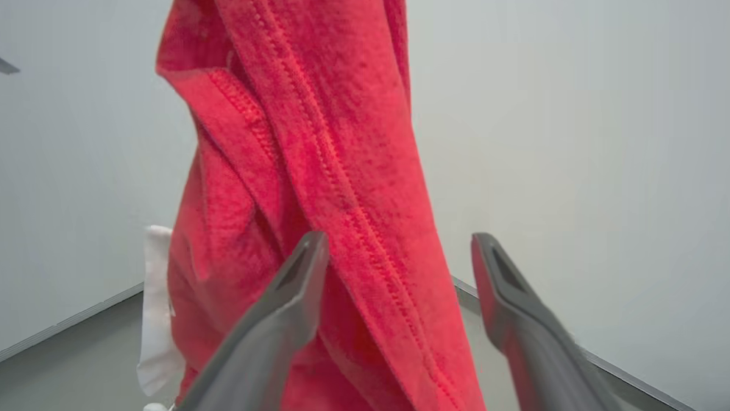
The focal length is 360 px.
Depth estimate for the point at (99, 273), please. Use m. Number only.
0.570
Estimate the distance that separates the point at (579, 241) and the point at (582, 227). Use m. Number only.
0.024
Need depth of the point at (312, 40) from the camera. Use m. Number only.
0.116
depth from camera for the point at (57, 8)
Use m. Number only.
0.403
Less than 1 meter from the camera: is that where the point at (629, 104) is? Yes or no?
Yes
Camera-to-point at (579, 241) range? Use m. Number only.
0.577
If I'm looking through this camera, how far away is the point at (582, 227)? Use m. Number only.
0.568
